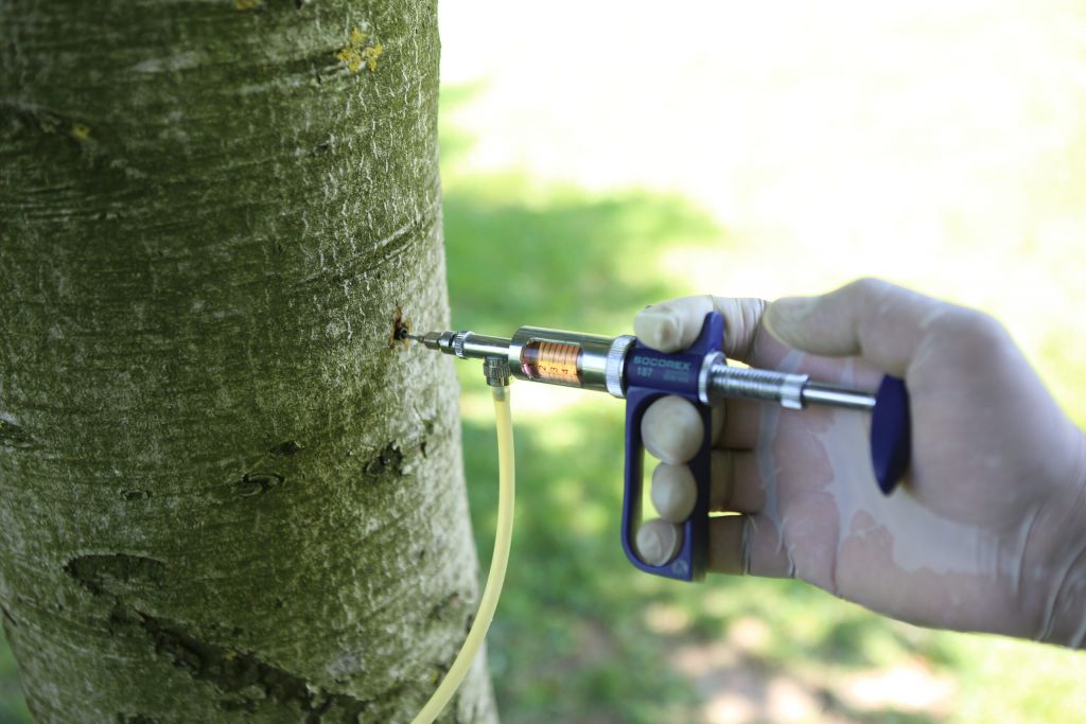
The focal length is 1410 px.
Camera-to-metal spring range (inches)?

Roughly 19.3 inches.

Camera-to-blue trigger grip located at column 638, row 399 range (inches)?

Roughly 20.3 inches.

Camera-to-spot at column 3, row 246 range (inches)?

Roughly 16.0 inches.

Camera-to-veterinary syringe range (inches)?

Roughly 20.2 inches.

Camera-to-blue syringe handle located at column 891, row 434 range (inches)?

Roughly 18.5 inches.

